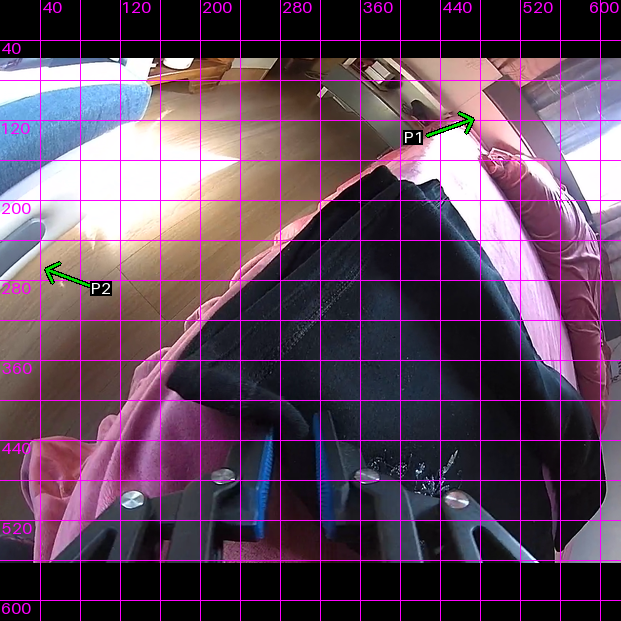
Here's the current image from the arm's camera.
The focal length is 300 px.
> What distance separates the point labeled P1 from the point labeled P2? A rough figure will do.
185 cm
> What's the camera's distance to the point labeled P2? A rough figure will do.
42 cm
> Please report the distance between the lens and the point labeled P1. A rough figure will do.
117 cm
